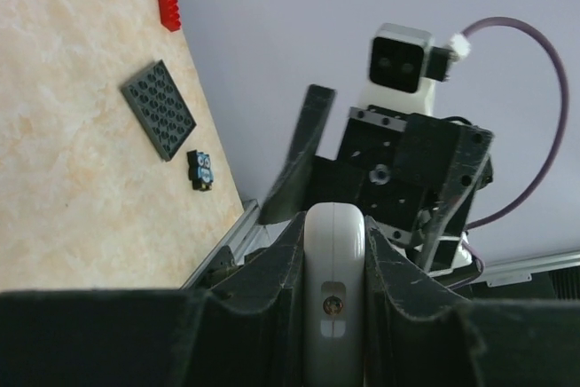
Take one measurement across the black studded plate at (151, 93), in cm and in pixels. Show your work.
Real span: about 13.2 cm
Edge pixels: (139, 72), (182, 143)
Span in pixels = sqrt((182 - 139)^2 + (143 - 72)^2) = 83 px
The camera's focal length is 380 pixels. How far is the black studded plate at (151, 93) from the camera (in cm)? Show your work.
Distance = focal length * real span / span in pixels = 380 * 13.2 / 83 = 60.4 cm
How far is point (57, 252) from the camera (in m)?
0.39
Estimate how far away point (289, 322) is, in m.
0.08
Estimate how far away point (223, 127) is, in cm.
88.2
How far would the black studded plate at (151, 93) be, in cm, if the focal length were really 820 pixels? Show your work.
Distance = focal length * real span / span in pixels = 820 * 13.2 / 83 = 130.4 cm
